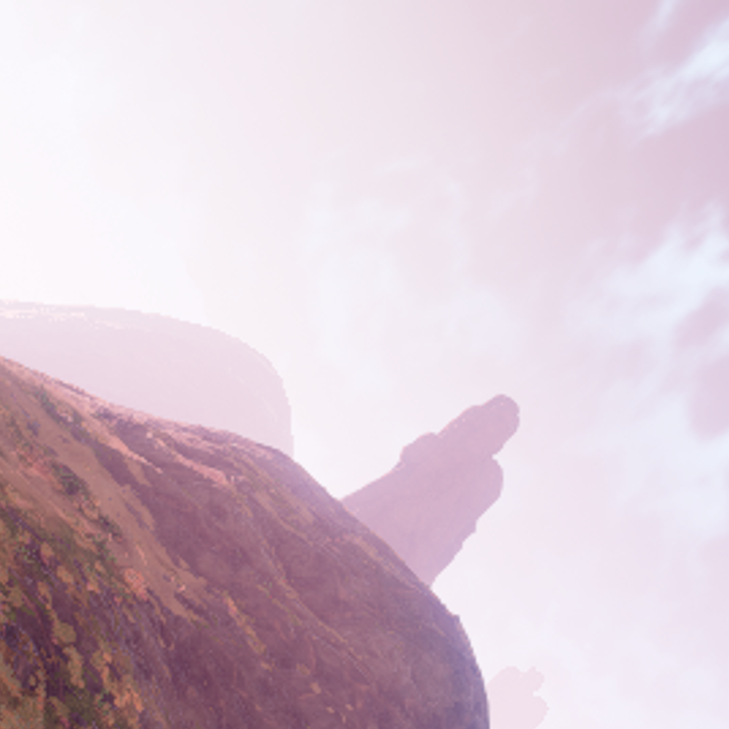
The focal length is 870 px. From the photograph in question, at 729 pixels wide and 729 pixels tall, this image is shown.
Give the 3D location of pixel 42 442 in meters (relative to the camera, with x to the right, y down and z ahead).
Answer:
(-12.85, 3.44, 35.67)

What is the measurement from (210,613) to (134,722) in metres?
12.3

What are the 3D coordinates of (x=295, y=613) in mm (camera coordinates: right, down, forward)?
(-3604, 13289, 44408)

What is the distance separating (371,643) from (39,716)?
98.6ft

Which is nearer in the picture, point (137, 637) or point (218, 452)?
point (137, 637)

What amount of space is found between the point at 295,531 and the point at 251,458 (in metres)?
11.4

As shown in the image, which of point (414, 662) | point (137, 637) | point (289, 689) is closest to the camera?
point (137, 637)

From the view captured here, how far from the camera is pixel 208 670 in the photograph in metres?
34.1

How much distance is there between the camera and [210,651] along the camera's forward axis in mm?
35177

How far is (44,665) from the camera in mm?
22598

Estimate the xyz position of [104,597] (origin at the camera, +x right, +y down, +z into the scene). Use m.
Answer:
(-8.50, 7.85, 28.40)

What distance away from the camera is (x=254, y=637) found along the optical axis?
39.1 m

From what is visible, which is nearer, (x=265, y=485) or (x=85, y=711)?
(x=85, y=711)

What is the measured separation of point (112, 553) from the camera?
101 feet

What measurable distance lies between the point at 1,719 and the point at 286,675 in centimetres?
2160

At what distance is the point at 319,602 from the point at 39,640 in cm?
2739

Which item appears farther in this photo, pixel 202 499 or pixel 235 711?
pixel 202 499

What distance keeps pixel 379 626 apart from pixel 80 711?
30.0 metres

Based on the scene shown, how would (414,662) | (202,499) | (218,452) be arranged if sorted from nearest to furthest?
1. (202,499)
2. (414,662)
3. (218,452)

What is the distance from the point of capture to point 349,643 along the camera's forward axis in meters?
46.6

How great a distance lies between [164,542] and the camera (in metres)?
40.2

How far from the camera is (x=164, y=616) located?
109 ft

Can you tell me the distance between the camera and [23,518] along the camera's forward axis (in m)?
26.4
